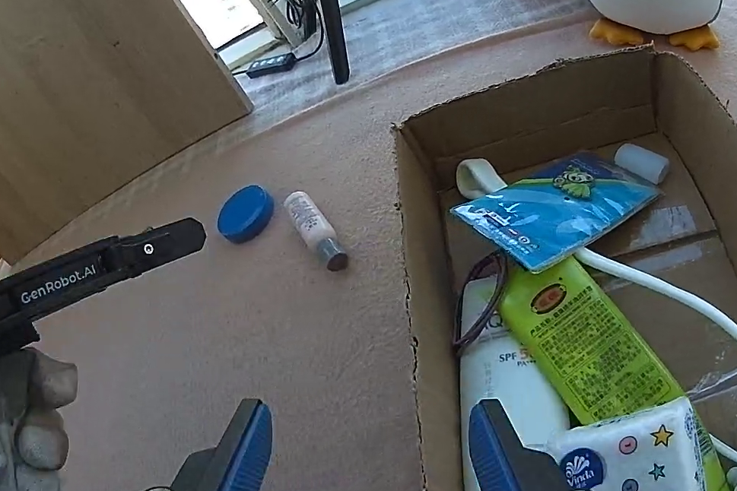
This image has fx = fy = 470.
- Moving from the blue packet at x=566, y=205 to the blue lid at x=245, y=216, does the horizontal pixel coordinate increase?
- no
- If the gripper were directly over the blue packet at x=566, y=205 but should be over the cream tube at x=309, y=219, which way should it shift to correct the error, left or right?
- left
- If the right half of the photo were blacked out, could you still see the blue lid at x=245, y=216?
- yes
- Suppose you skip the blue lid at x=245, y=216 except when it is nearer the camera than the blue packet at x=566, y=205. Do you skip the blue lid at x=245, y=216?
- yes
